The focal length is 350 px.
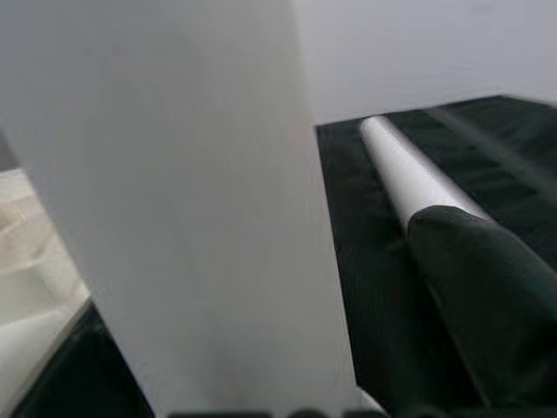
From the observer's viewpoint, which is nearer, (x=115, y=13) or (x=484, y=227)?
(x=115, y=13)

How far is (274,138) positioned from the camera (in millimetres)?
69

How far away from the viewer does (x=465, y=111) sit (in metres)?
0.424

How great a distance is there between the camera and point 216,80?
6.2cm

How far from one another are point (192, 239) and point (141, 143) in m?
0.021

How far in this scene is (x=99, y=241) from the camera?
0.228 ft

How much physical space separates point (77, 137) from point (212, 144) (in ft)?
0.079

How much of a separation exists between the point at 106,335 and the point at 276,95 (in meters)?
0.057

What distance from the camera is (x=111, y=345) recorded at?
0.069 meters

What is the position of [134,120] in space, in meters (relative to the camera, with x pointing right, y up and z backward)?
(-0.026, 0.015, -0.062)

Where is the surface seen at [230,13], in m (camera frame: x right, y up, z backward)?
(-0.008, 0.031, -0.057)

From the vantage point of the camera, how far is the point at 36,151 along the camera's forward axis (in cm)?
6.0

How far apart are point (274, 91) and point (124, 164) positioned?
0.031 meters

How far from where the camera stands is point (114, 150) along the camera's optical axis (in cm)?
6.4

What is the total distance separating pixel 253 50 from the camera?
6.1cm

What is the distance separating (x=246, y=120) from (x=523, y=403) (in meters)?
0.074

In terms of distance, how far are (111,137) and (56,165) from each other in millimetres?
11

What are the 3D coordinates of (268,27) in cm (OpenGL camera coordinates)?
(-0.2, 3.1, -6.0)

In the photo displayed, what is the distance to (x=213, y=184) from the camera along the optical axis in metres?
0.070
